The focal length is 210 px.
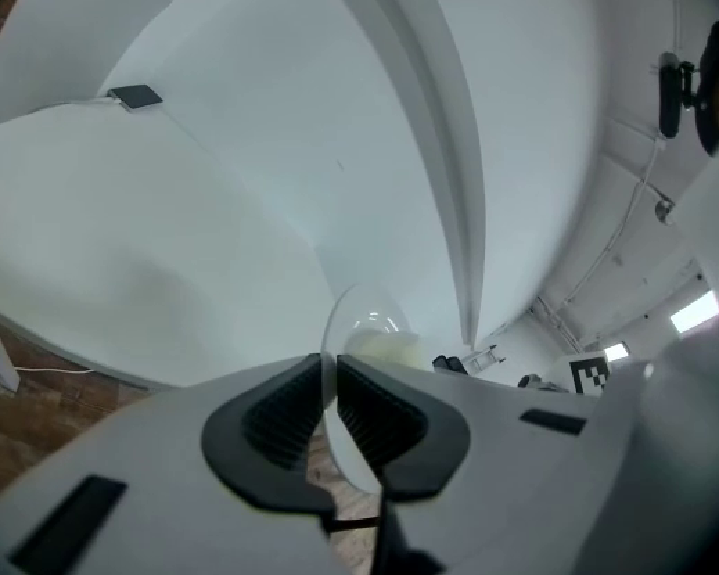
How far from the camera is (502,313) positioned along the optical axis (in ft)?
9.44

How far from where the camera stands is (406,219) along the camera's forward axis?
92.4 centimetres

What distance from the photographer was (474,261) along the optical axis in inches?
55.28

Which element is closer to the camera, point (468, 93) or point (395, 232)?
point (468, 93)

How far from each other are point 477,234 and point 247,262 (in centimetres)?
116.2

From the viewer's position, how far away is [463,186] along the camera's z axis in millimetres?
874

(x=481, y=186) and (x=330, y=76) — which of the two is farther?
(x=481, y=186)

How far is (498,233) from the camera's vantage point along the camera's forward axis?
105.5cm

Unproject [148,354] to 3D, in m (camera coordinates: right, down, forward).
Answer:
(-0.197, 0.074, 0.142)

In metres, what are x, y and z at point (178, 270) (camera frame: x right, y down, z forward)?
(-0.239, -0.014, 0.216)

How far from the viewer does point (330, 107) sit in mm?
460

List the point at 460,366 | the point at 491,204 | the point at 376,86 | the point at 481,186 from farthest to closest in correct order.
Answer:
the point at 460,366 → the point at 491,204 → the point at 481,186 → the point at 376,86

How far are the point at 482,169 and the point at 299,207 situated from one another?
2.292 feet

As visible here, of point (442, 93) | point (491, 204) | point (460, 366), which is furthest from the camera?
point (460, 366)

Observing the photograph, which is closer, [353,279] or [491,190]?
[491,190]

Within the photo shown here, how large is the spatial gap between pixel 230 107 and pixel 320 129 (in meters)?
0.27

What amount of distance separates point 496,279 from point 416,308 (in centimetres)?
69.8

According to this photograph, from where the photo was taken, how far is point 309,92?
407 millimetres

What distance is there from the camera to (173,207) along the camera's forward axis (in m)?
0.24

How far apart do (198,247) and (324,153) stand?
0.49 m

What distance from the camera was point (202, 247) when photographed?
278 mm

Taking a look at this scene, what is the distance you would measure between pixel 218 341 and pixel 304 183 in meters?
0.57

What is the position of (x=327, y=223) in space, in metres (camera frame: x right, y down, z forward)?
(-0.122, -0.248, 0.778)
